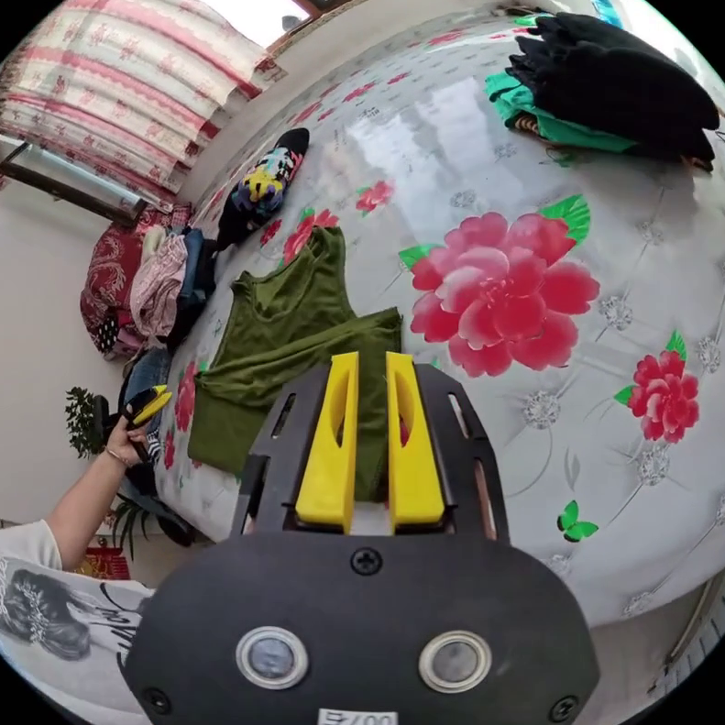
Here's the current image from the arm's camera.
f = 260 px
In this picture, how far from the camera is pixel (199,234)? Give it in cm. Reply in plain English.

Pixel (199,234) lies at roughly 79.4 cm from the camera.

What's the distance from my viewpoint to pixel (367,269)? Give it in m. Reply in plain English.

Pixel (367,269) is at a depth of 0.416 m.

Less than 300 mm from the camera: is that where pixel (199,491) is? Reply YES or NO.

NO

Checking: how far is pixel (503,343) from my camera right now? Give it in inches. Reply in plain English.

Pixel (503,343) is at a depth of 10.4 in.

